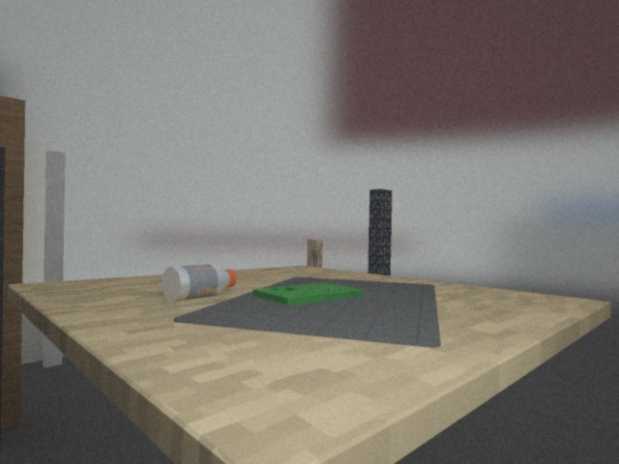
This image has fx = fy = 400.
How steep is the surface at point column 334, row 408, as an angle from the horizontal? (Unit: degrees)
Approximately 0 degrees
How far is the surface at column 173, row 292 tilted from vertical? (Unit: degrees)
Approximately 1 degree
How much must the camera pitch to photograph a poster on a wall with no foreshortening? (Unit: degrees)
Approximately 0 degrees
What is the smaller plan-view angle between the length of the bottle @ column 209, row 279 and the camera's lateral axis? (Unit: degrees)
Approximately 50 degrees
